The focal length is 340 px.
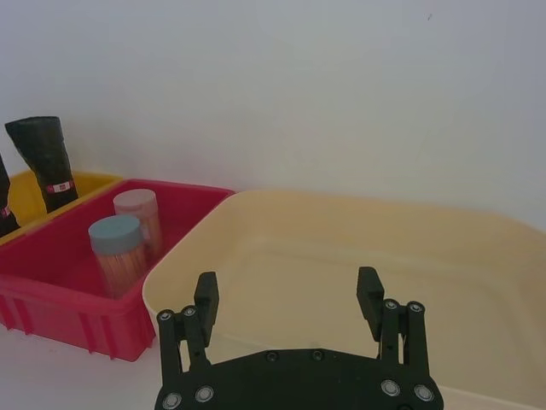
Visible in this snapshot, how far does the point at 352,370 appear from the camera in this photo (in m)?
0.108

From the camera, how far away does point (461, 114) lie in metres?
0.344

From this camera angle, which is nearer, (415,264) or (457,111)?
(457,111)

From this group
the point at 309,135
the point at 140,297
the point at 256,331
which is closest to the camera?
the point at 140,297

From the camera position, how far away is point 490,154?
0.348 meters

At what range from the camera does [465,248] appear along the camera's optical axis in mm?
377

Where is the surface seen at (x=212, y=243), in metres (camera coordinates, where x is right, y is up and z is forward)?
(-0.070, -0.043, 0.376)

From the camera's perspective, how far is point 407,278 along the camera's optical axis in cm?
36.9

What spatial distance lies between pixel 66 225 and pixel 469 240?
465 mm

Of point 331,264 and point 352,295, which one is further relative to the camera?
point 331,264

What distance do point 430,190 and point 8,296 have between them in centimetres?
43.1

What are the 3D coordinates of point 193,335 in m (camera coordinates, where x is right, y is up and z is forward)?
(-0.033, -0.053, 0.136)

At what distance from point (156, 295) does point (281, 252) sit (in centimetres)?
19.8

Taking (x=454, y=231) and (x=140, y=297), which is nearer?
(x=140, y=297)

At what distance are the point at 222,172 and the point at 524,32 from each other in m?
0.359

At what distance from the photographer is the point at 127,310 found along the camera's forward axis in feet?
0.843

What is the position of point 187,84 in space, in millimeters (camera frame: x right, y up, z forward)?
(-111, 152, 424)

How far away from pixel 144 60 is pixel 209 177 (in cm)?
17.1

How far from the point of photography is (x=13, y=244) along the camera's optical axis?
1.099 feet

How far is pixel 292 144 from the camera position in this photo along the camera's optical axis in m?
0.417

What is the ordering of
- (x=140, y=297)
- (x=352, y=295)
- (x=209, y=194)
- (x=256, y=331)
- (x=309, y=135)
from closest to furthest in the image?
(x=140, y=297), (x=256, y=331), (x=352, y=295), (x=309, y=135), (x=209, y=194)

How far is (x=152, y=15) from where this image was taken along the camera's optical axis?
1.308ft

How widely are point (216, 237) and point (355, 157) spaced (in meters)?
0.188
